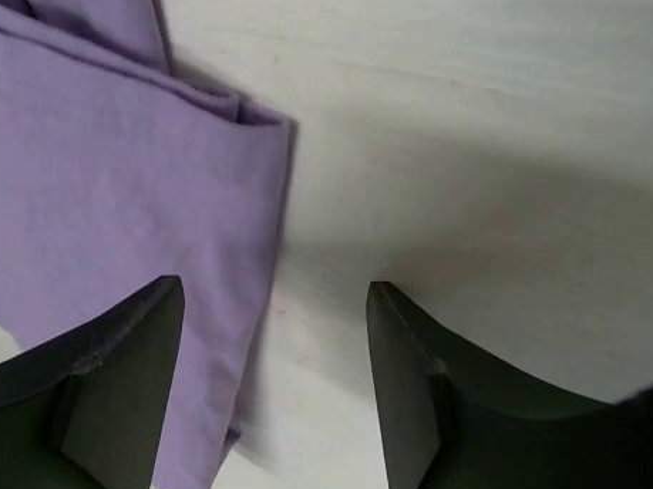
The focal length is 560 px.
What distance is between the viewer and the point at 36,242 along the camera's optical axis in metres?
0.228

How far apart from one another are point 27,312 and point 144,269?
0.110 m

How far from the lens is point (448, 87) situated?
11.2 cm

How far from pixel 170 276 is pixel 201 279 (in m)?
0.041

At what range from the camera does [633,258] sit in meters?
0.110

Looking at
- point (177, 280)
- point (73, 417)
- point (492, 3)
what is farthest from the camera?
point (177, 280)

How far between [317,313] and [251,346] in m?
0.044

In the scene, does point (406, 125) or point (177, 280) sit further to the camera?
point (177, 280)

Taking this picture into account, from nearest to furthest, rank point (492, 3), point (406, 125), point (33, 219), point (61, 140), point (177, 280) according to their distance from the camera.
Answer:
point (492, 3) < point (406, 125) < point (177, 280) < point (61, 140) < point (33, 219)

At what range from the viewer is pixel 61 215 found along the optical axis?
20.7cm

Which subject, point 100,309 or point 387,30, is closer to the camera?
point 387,30

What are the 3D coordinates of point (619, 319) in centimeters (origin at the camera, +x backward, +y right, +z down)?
(-11.9, 6.1, 1.6)

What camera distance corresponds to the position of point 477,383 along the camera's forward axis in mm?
82

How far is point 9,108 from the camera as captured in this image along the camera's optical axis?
0.185 meters

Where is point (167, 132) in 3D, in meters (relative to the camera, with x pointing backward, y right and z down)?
(-0.155, -0.045, -0.032)

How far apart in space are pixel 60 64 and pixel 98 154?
0.098ft

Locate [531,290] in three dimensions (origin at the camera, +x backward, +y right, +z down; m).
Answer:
(-0.127, 0.046, 0.010)

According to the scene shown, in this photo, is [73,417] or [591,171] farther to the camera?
[591,171]

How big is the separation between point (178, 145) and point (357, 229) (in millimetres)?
56

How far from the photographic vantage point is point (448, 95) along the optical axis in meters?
0.113

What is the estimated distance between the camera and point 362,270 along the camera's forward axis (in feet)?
0.501

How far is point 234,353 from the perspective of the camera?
196 millimetres

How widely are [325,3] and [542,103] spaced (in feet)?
0.161
